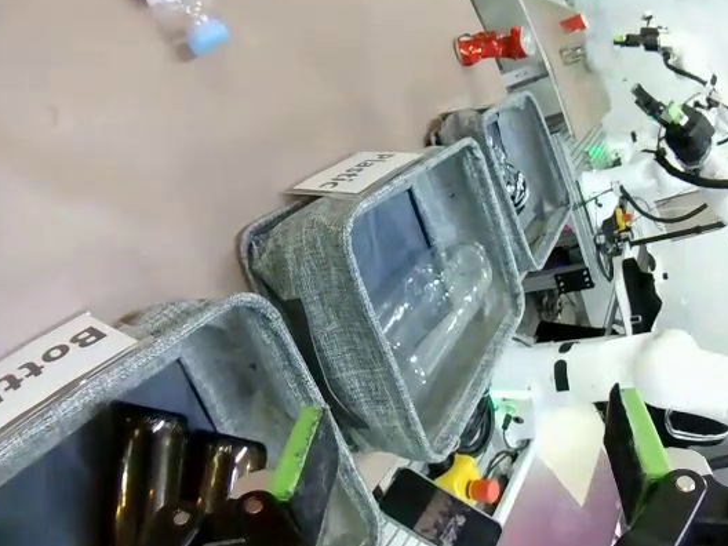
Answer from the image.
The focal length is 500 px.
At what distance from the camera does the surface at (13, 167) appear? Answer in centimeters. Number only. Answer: 25.5
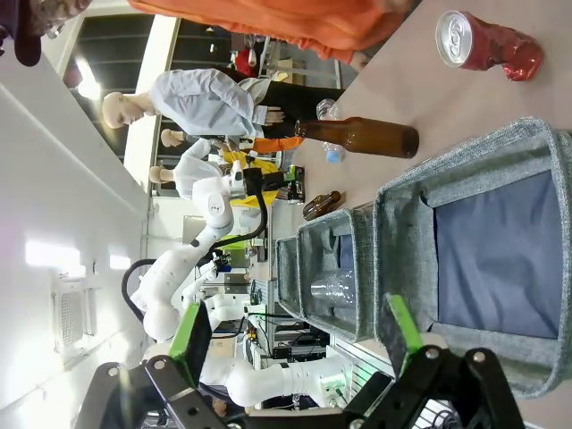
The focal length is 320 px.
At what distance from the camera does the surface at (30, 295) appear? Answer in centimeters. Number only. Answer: 178.3
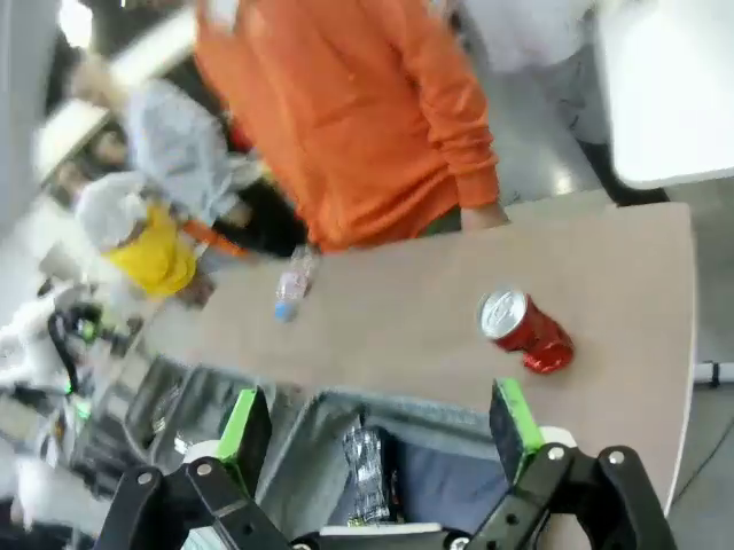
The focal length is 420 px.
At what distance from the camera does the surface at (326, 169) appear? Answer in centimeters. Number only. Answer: 70.7
